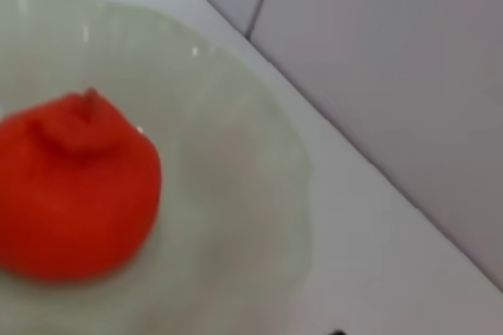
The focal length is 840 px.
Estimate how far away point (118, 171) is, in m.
0.361
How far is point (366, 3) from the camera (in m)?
0.479
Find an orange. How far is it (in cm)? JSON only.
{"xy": [61, 185], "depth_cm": 35.2}
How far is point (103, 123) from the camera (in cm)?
35.7
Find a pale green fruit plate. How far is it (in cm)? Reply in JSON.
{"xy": [249, 138], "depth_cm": 42.4}
